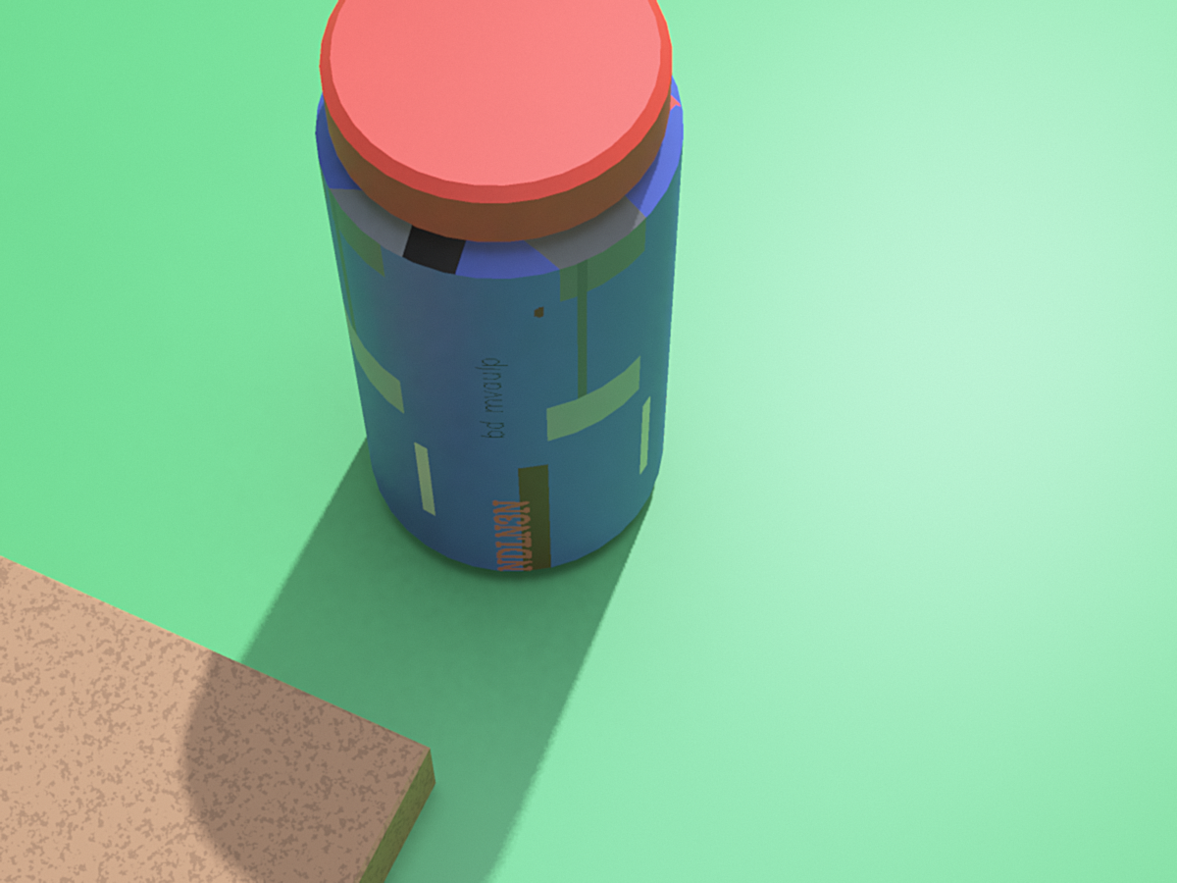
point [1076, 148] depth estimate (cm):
52.9
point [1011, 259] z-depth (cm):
51.5
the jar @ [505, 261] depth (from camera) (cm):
37.2
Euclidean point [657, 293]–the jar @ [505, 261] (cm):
4.4
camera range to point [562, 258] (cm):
37.4
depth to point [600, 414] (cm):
42.4
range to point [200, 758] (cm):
43.6
